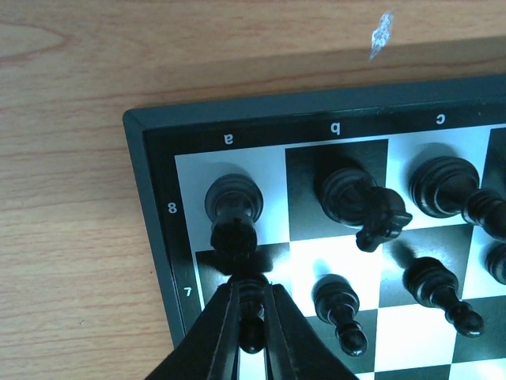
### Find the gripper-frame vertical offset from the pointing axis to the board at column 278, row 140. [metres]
0.046 meters up

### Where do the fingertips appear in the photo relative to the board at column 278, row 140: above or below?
below

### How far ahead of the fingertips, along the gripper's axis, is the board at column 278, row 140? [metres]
0.017 meters

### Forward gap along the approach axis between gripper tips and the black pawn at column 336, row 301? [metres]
0.007 meters

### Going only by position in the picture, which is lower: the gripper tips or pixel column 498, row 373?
pixel column 498, row 373

